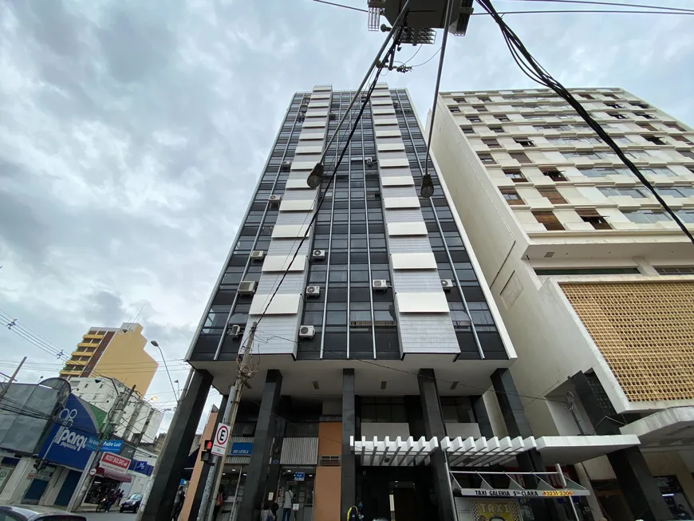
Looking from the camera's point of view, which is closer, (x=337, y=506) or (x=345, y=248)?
(x=337, y=506)

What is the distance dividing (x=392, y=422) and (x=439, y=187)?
18.2 metres

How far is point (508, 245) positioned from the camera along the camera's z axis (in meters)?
22.1

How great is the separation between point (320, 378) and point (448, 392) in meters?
8.00

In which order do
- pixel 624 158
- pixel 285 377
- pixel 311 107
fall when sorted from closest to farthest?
pixel 624 158, pixel 285 377, pixel 311 107

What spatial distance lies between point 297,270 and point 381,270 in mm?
5529

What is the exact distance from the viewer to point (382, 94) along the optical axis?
40.7 meters

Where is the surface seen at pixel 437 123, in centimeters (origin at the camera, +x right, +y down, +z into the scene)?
(1075, -1629, 3825)

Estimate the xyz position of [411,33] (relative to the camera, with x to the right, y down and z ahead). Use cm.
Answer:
(136, -478, 680)

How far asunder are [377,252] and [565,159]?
19547 mm

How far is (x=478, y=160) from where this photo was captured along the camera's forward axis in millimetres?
27438

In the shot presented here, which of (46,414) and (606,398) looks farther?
(46,414)

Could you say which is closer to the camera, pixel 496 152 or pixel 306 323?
pixel 306 323

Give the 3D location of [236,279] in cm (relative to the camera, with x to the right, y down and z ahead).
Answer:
(-723, 125, 2109)

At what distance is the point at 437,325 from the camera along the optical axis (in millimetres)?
17469

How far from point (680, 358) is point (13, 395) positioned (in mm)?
37885

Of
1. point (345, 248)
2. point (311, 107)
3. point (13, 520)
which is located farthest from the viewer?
point (311, 107)

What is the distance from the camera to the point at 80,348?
67438 mm

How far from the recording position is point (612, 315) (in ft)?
53.3

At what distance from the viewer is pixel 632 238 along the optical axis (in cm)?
2020

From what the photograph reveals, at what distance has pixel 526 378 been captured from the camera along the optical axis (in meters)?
19.5

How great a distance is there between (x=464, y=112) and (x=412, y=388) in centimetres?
3088

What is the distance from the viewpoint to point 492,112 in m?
35.6
